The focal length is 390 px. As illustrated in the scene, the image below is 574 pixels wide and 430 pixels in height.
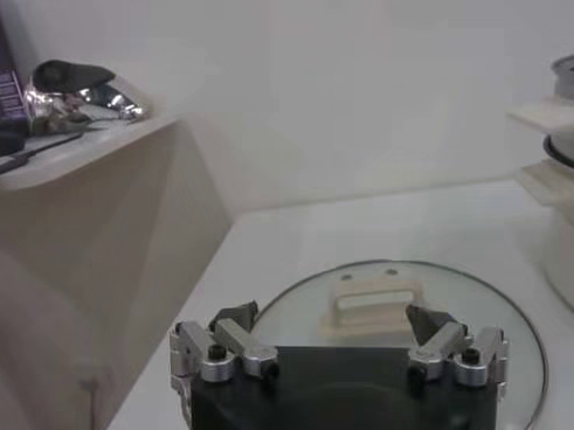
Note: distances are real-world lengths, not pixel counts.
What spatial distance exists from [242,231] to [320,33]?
339 millimetres

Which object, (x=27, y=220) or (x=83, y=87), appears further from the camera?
(x=27, y=220)

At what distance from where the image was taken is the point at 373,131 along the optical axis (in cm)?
64.2

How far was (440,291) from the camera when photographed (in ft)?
1.34

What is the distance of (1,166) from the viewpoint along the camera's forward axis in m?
0.42

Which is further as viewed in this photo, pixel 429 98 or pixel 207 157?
pixel 207 157

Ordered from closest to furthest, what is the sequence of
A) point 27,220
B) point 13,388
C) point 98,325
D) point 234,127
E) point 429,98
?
point 429,98, point 234,127, point 27,220, point 98,325, point 13,388

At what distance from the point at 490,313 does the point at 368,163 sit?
0.36 meters

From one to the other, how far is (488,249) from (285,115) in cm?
38.2

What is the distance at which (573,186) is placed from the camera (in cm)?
28.6

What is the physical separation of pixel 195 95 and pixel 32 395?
38.18 inches

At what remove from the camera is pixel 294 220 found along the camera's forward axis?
2.145ft

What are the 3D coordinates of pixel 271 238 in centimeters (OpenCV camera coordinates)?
(-2.2, 3.8, 60.7)

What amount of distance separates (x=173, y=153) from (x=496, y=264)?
56.1 cm

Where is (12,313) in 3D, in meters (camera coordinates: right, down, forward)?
(-0.651, 0.235, 0.963)

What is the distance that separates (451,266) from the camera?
44.8 centimetres

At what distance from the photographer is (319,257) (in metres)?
0.53

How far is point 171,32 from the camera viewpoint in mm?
627

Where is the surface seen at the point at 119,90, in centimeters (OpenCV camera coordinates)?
(-26.3, -19.7, 63.0)

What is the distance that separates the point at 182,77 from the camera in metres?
0.66

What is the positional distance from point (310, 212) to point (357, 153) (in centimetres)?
13.0

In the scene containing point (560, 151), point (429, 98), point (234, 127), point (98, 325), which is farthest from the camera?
point (98, 325)

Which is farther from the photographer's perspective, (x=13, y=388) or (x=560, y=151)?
(x=13, y=388)
